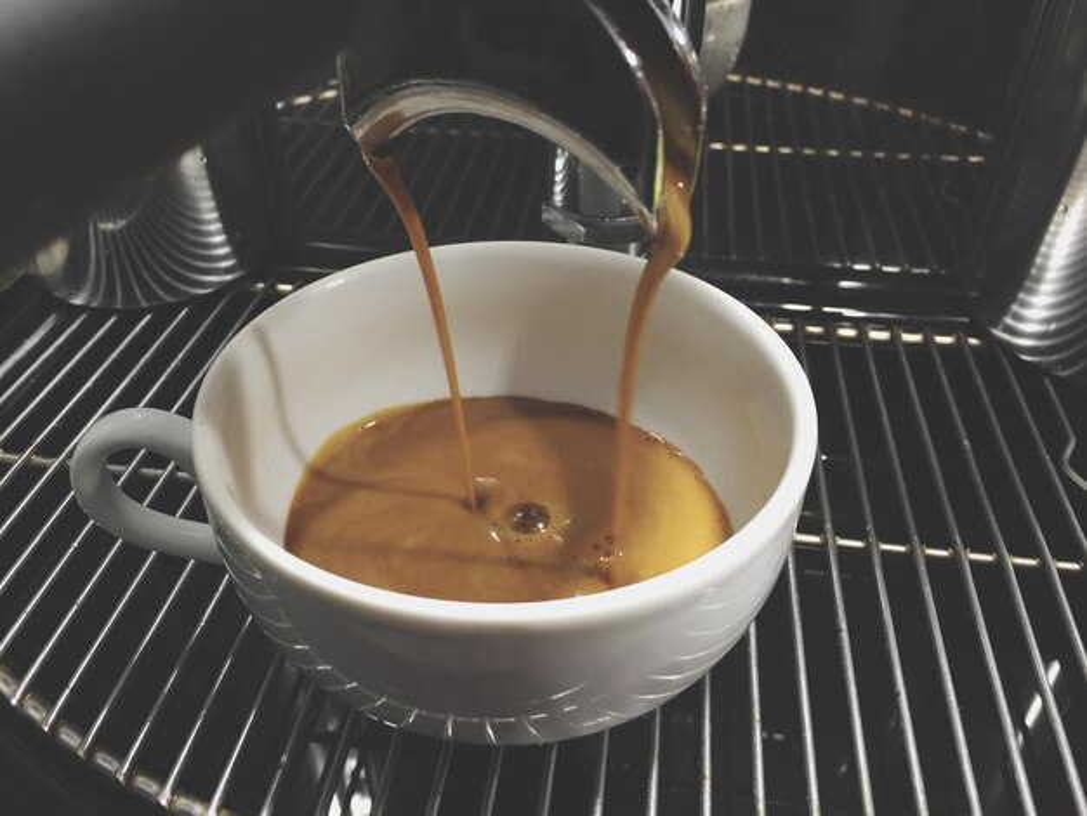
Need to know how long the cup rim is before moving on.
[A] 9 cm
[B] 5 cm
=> A
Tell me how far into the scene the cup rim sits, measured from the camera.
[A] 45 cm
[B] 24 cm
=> B
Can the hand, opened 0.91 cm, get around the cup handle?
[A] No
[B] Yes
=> A
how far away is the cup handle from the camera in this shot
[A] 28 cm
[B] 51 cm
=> A
